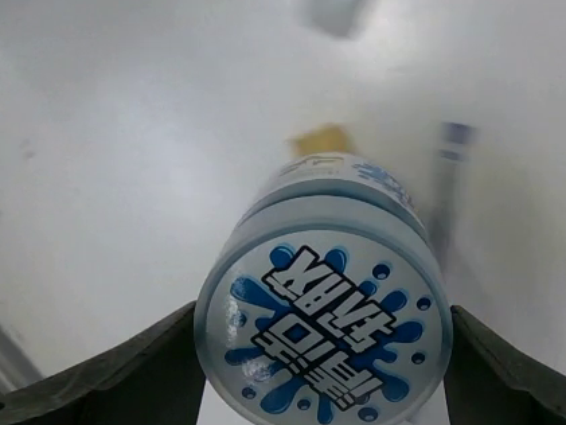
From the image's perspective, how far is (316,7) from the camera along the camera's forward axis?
234 mm

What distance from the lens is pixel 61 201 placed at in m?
0.28

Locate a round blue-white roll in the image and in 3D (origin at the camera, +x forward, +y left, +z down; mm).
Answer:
(326, 334), at (123, -10, 29)

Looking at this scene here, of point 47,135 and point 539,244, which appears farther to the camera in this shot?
point 47,135

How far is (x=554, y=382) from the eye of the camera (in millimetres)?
84

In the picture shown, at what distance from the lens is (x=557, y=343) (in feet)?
0.79

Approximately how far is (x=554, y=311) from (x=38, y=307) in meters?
0.27

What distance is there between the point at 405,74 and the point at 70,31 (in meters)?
0.16

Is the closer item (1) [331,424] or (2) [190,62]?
(1) [331,424]

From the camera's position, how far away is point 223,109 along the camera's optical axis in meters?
0.25

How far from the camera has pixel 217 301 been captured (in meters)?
0.12

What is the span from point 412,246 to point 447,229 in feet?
0.43

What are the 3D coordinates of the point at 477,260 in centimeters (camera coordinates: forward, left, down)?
(24.1, -9.3, 2.3)

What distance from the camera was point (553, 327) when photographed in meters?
0.24

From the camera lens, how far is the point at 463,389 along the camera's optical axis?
11.2cm

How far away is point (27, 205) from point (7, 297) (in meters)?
0.06

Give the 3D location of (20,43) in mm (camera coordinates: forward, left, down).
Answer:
(269, 123, -79)

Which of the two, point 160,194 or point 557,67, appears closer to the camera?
point 557,67
